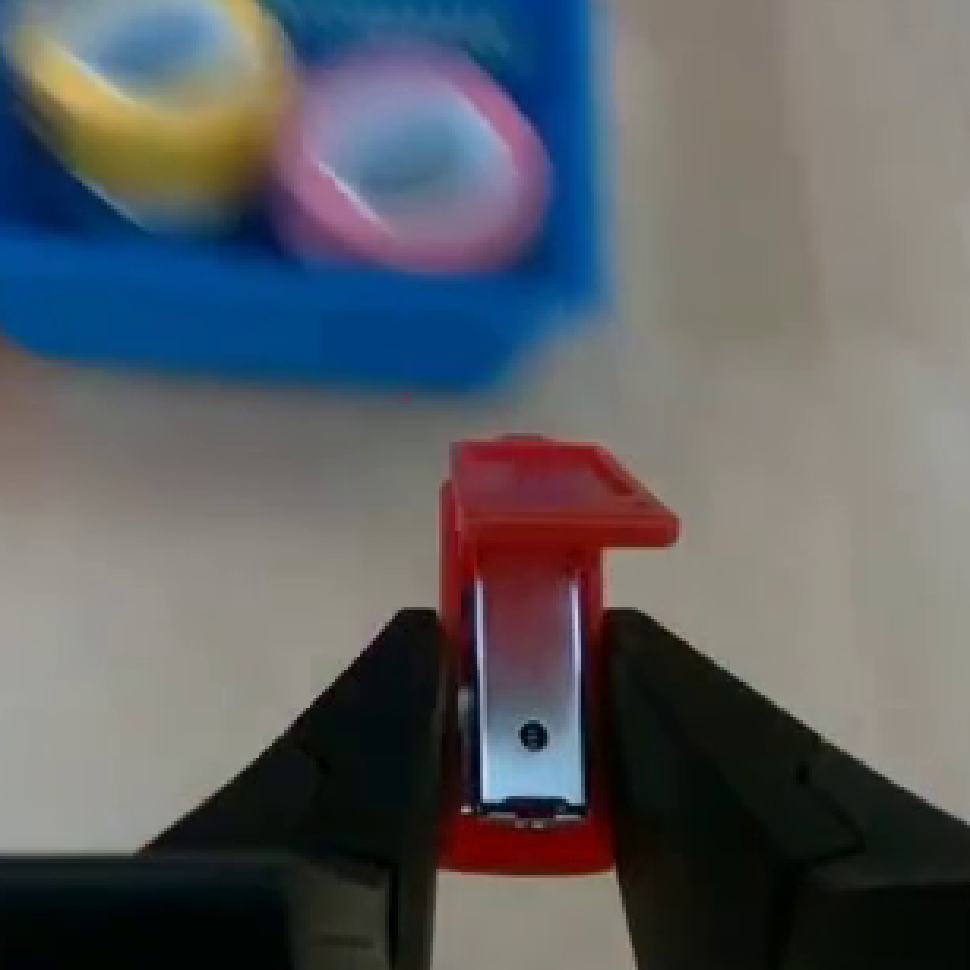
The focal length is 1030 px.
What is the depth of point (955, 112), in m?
0.334
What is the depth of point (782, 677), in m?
0.240
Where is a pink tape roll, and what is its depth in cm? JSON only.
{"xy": [412, 159], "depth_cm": 24.1}
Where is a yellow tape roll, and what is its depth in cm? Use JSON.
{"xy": [150, 71], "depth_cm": 24.5}
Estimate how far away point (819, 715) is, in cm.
23.7
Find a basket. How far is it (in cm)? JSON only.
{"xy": [289, 279], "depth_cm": 21.9}
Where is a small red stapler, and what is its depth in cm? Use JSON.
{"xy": [529, 658], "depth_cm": 9.5}
